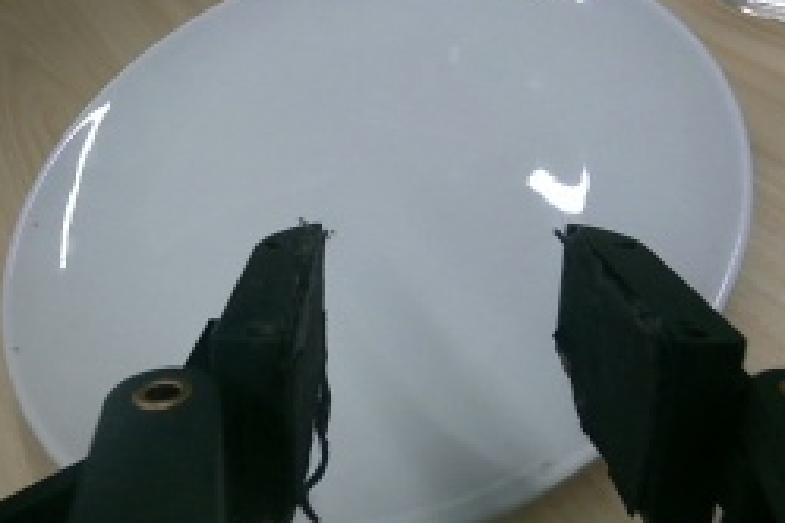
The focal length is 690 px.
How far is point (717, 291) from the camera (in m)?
0.141
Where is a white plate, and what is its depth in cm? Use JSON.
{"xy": [442, 99], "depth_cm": 21.9}
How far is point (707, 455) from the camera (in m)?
0.071
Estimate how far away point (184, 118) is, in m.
0.236
